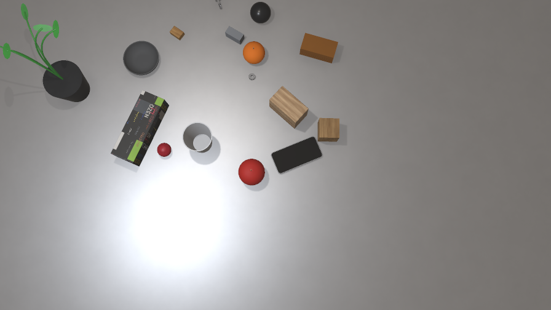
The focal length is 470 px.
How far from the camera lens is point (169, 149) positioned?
1422 mm

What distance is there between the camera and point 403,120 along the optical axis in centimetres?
147.2

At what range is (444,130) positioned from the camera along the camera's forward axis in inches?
57.75

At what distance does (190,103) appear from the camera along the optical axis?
1.48 m

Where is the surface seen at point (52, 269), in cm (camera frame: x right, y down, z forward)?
(-66.3, 33.9, 139.4)

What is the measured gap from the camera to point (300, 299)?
54.35 inches

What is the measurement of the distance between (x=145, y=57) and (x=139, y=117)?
0.737 feet

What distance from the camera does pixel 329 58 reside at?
1.47 metres

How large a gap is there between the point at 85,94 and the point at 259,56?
1.818ft

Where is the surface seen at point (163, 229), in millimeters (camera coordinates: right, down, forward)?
(-339, 225, 1414)

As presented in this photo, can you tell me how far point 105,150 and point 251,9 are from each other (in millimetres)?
634

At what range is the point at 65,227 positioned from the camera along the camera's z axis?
141.4cm

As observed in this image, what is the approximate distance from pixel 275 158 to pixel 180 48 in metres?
0.47

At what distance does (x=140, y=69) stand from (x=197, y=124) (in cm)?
29.3

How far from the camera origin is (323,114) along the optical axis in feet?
4.84

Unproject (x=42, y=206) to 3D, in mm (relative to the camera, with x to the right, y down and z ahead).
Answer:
(-707, 158, 1424)

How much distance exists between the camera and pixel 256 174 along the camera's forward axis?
1.37m

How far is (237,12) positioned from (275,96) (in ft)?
1.13
